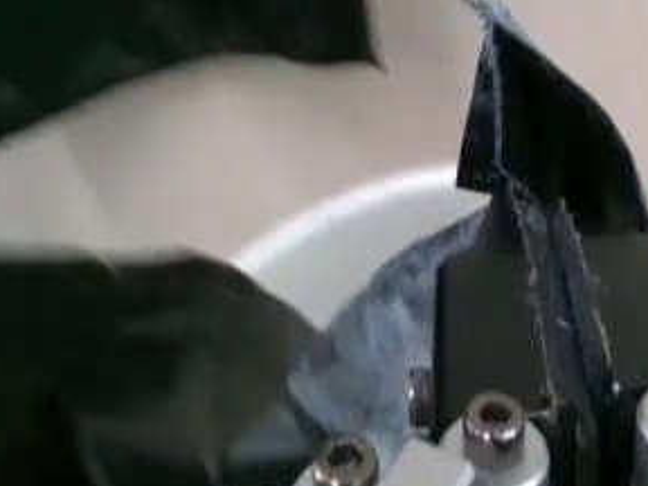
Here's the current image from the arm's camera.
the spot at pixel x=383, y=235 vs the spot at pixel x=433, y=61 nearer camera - the spot at pixel x=383, y=235
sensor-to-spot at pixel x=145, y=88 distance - 53.6 cm
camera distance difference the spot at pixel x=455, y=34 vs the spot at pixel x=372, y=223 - 7.2 cm
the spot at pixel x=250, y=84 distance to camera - 51.1 cm
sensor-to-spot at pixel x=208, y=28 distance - 47.8 cm
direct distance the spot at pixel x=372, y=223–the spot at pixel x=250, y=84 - 16.7 cm
